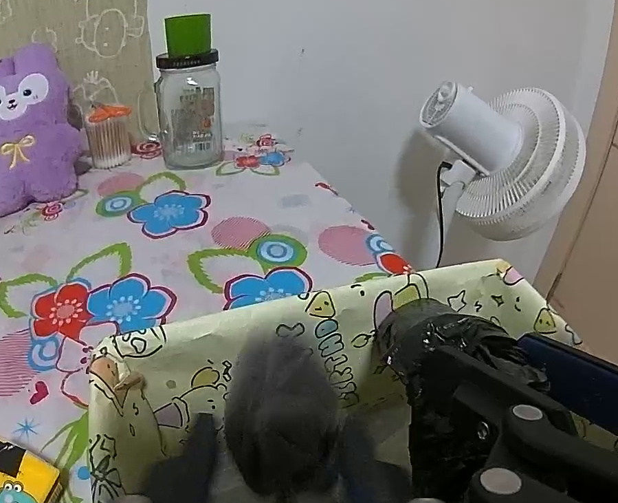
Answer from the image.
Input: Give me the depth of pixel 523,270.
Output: 118.7 centimeters
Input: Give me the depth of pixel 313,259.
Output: 35.1 centimeters
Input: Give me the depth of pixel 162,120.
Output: 45.5 centimeters
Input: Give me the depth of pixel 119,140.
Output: 49.4 centimeters
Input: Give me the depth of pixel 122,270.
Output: 32.7 centimeters
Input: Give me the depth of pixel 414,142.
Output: 78.8 centimeters
